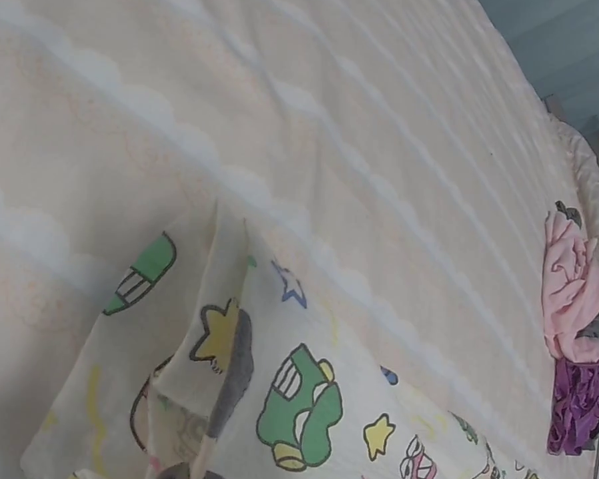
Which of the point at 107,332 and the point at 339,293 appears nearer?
the point at 107,332

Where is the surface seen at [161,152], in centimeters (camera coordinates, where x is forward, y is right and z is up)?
(13.8, -5.6, 3.8)

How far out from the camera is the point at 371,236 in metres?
0.216

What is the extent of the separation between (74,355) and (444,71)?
47.3 cm

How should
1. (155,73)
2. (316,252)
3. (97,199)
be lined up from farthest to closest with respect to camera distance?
(316,252) > (155,73) > (97,199)

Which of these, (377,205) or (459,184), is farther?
(459,184)

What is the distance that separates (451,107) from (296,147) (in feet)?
0.898

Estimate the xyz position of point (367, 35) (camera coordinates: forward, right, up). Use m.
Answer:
(0.300, 0.068, 0.180)

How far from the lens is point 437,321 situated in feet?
0.811

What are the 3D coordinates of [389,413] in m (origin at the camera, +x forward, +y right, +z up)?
(0.155, 0.046, -0.079)

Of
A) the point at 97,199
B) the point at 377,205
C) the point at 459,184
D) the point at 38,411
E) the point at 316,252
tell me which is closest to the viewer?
the point at 38,411

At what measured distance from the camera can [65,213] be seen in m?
0.105

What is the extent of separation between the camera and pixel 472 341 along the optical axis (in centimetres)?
28.1

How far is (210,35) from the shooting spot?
0.177 metres

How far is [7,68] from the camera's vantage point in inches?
4.01

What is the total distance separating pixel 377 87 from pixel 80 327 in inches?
10.61

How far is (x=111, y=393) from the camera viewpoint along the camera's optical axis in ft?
0.306

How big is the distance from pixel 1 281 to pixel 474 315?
0.327 metres

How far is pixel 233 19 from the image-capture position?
0.193 meters

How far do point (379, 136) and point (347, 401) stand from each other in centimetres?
18.5

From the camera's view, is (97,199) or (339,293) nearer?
(97,199)

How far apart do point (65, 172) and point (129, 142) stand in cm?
3.0

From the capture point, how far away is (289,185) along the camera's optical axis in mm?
181
